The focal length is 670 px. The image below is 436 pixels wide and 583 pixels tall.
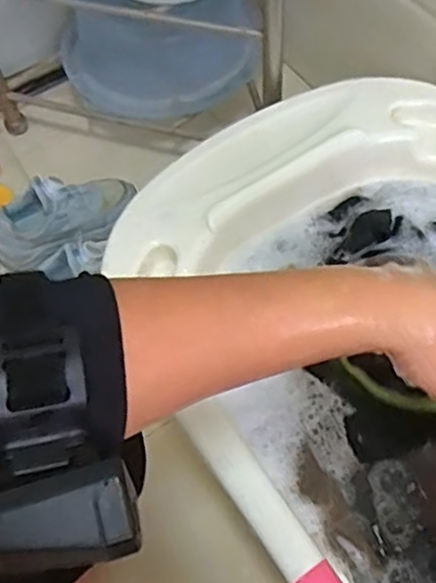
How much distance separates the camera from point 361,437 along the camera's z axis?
493 millimetres

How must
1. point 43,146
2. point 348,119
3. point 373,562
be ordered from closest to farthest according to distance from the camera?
1. point 373,562
2. point 348,119
3. point 43,146

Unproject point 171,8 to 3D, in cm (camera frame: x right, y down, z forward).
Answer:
(-5.7, -34.7, 79.2)

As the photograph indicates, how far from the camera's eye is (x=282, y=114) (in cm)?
77.8

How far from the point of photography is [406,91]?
0.774m

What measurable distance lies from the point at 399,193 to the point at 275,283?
0.521 m

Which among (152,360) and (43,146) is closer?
(152,360)

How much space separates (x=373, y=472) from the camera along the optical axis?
0.631 metres

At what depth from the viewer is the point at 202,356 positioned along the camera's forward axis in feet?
0.953

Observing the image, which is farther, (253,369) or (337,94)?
(337,94)

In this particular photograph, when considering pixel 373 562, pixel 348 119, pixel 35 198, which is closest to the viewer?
pixel 373 562

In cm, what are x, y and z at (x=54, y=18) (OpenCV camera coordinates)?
(-26.1, -43.8, 104.1)

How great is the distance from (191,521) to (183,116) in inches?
21.62

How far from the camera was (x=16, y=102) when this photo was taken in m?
1.050

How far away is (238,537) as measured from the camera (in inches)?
30.60

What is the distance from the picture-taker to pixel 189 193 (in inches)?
29.02

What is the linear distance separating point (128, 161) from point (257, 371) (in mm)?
818

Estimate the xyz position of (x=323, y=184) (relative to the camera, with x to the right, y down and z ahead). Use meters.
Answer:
(0.122, -0.125, 0.760)

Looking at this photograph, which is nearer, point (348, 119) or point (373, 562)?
point (373, 562)

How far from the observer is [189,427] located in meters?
0.598

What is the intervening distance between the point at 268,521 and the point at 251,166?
0.371 metres

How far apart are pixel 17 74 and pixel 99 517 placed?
1.008m

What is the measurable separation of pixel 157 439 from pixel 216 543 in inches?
5.32
